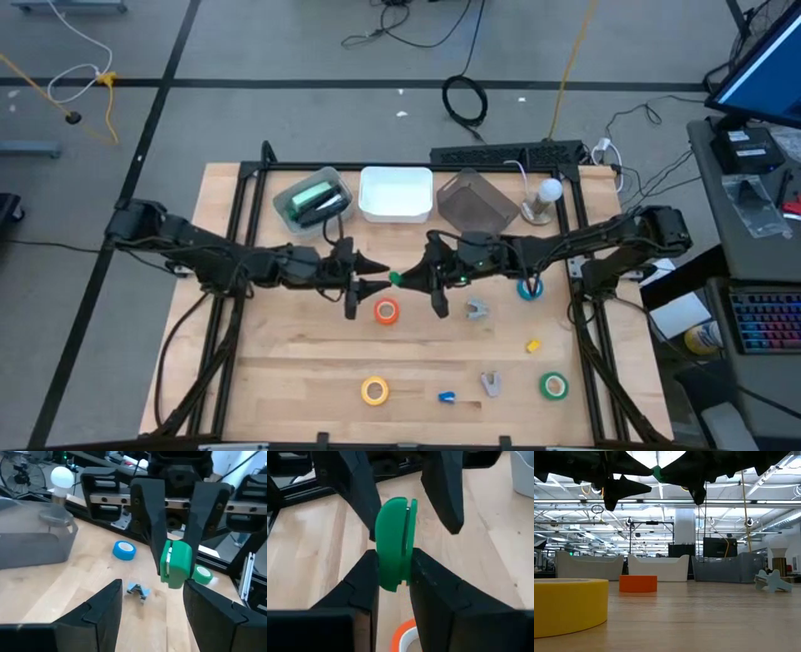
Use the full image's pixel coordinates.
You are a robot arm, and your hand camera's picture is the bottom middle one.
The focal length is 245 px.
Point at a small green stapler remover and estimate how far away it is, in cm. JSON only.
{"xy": [392, 543], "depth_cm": 9.9}
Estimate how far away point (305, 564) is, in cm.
43.1
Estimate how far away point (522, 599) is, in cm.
27.4
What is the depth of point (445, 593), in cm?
6.6
